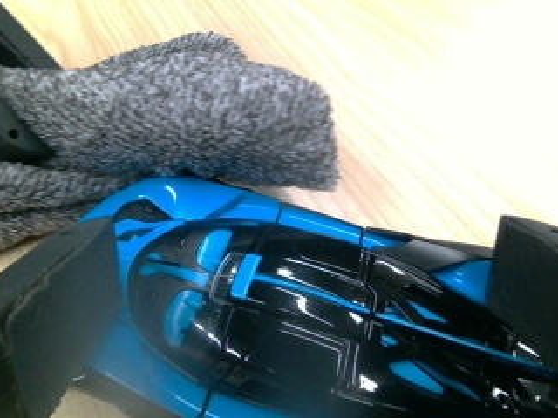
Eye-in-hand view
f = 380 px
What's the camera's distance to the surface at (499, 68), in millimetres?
194 millimetres
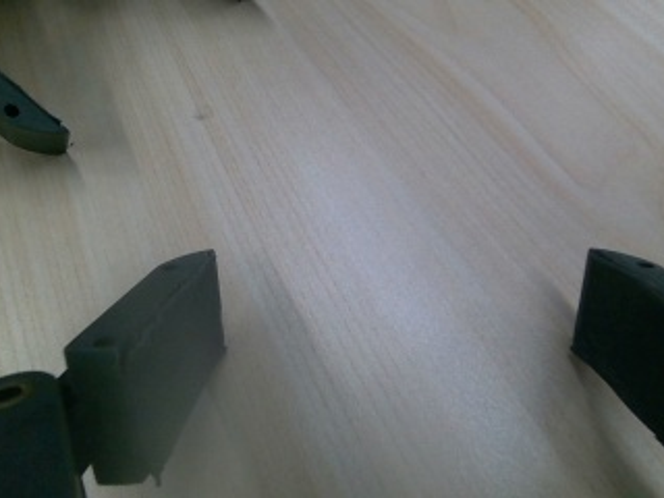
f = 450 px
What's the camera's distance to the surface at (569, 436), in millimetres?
90 millimetres
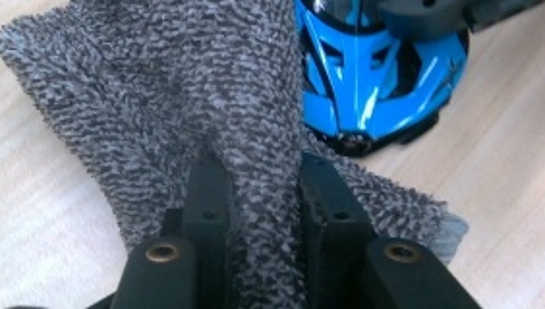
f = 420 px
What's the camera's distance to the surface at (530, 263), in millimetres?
148 millimetres
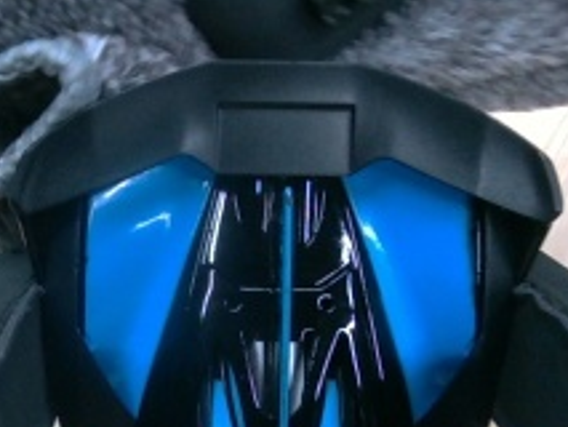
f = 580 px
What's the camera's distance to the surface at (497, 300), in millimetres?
81 millimetres
